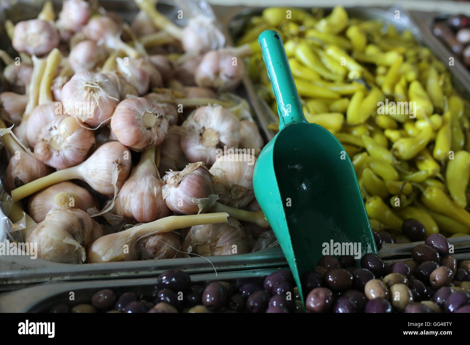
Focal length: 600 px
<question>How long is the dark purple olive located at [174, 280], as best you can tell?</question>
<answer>27 millimeters</answer>
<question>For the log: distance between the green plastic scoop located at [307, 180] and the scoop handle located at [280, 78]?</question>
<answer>97 millimeters</answer>
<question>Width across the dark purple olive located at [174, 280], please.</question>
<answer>18 millimeters</answer>
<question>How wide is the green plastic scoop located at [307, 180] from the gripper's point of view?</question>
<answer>92 millimeters</answer>
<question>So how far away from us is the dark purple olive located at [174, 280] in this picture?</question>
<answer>480 millimeters</answer>
